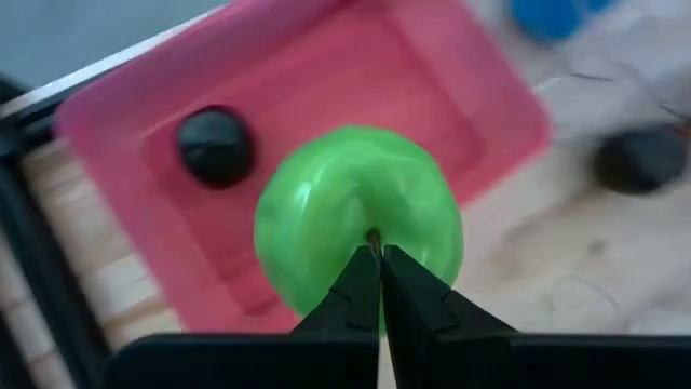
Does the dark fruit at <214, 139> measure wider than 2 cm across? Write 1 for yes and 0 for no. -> 1
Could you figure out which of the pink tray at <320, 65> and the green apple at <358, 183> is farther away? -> pink tray
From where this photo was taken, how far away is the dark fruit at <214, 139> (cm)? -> 22
